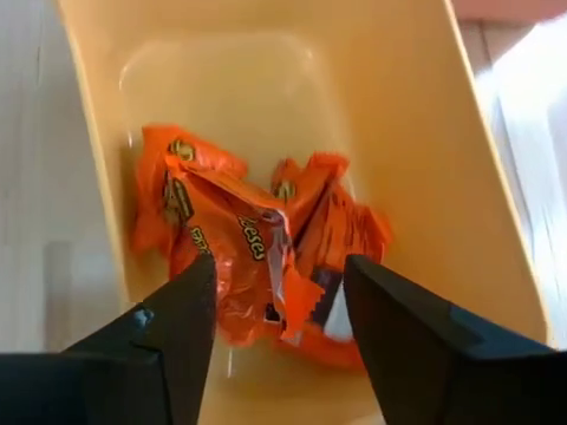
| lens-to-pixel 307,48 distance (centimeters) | 21.5 |
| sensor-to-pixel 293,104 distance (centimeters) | 21.0 |
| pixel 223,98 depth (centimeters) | 19.9 |
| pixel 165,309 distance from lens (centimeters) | 7.0 |
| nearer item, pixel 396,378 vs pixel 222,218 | pixel 396,378 |
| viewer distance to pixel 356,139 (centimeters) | 21.0 |
